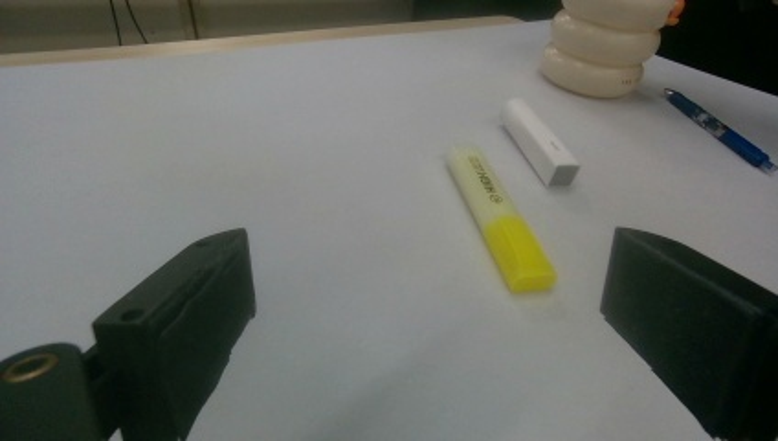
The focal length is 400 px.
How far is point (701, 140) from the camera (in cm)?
35.4
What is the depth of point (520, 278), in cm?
19.1
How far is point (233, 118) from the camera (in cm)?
29.3
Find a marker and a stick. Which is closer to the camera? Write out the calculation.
Marker: at (500, 219), depth ~ 21.6 cm
Stick: at (540, 140), depth ~ 27.8 cm
Comparison: 21.6 < 27.8
Closer to the camera: marker
